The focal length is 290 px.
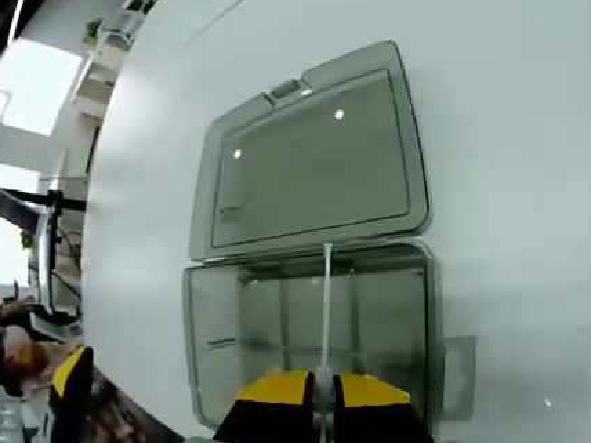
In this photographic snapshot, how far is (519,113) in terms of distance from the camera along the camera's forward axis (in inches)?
4.64

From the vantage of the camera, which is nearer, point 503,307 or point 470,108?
point 503,307

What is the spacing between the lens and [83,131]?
11.947 feet

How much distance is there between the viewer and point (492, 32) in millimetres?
129

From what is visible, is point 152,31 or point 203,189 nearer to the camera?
point 203,189

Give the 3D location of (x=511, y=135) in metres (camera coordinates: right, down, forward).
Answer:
(0.114, -0.049, 0.121)

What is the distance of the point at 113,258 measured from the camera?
42.2cm

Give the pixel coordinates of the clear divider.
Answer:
(326,305)

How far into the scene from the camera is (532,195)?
111 millimetres

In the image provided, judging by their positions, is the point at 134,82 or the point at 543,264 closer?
the point at 543,264

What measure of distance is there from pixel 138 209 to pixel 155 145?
0.092 metres

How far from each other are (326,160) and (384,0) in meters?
0.164

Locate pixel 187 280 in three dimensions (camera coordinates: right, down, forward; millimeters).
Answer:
(-76, 40, 191)

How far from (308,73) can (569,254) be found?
0.607ft

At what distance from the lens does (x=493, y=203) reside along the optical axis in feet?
0.406

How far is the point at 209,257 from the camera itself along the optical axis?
0.629 ft

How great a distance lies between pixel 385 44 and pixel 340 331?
0.566 feet

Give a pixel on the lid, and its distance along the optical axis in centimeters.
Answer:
(312, 159), 16.3 centimeters

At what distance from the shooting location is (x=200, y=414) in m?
0.167
